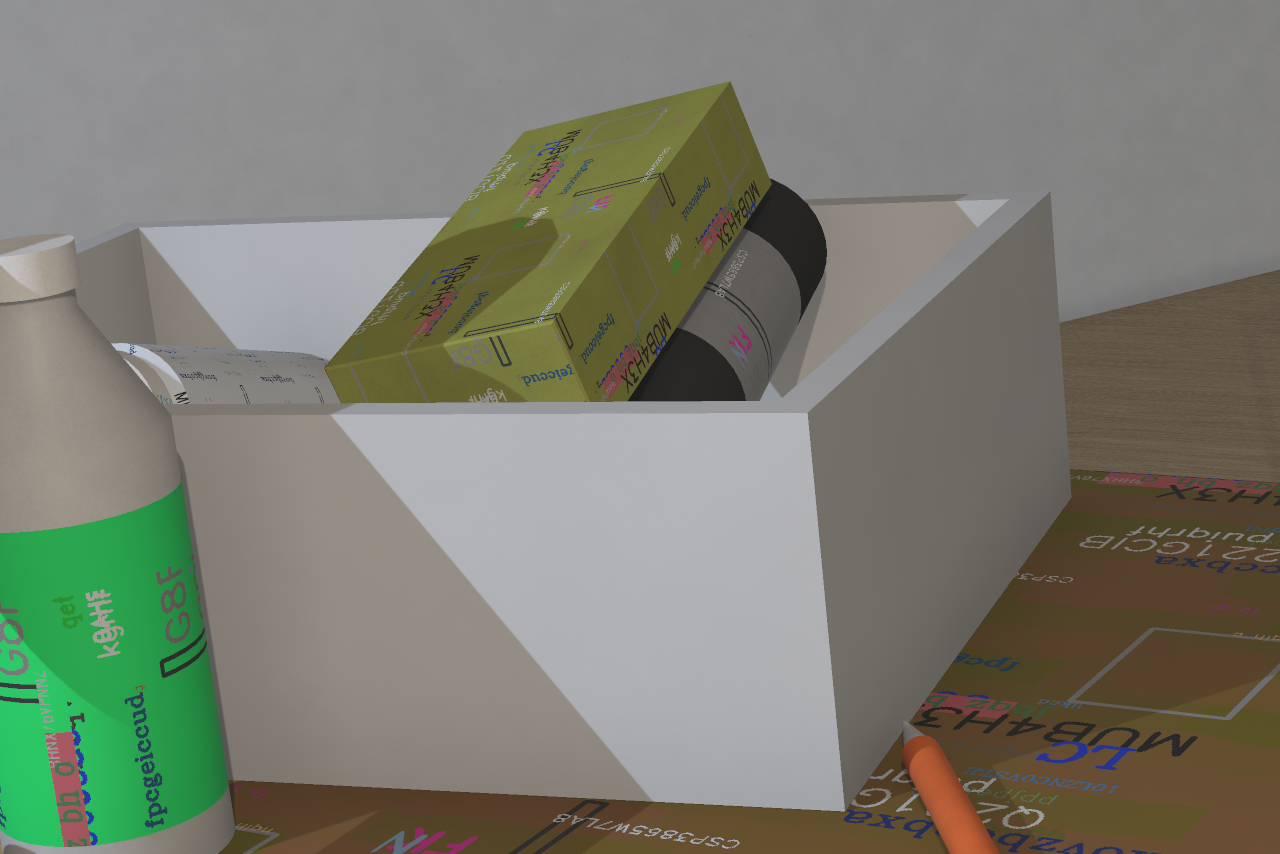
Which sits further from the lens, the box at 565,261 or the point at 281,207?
the point at 281,207
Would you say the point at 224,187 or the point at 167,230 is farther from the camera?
the point at 224,187
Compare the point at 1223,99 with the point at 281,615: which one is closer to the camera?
the point at 281,615
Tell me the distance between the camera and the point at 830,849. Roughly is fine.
79 cm
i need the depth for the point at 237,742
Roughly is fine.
88 cm
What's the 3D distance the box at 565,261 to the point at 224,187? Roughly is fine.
261 cm
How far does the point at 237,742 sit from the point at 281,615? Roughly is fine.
5 cm
